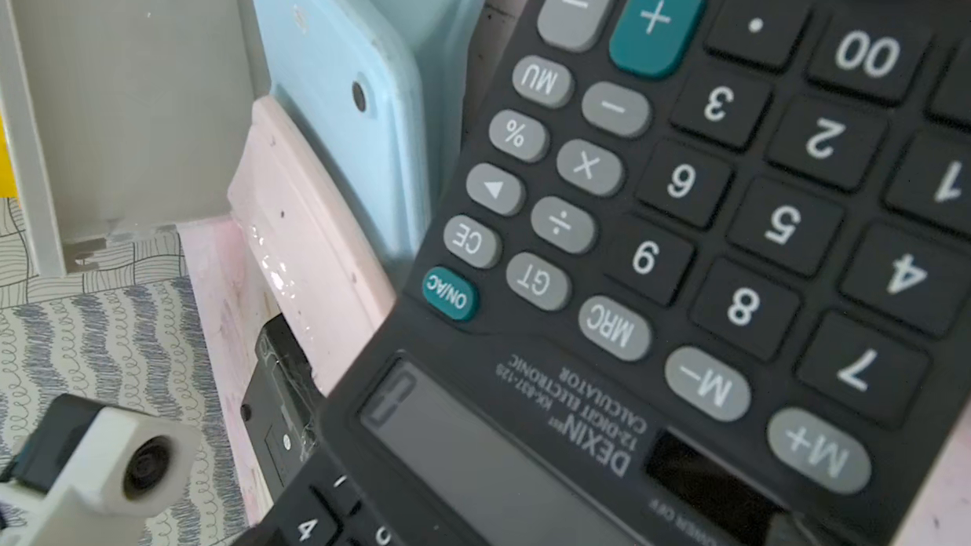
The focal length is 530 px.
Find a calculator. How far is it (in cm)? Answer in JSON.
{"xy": [775, 160], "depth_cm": 10.8}
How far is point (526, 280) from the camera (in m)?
0.130
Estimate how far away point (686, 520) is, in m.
0.105
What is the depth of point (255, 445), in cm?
38.0
